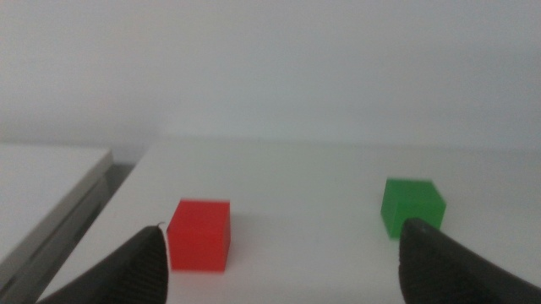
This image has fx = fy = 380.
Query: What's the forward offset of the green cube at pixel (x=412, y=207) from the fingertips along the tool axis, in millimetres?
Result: Approx. 250 mm
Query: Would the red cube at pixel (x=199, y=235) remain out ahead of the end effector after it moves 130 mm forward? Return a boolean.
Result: True
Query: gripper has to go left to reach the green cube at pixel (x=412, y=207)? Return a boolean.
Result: False
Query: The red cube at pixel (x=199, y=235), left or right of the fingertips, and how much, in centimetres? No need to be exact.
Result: 7 cm left
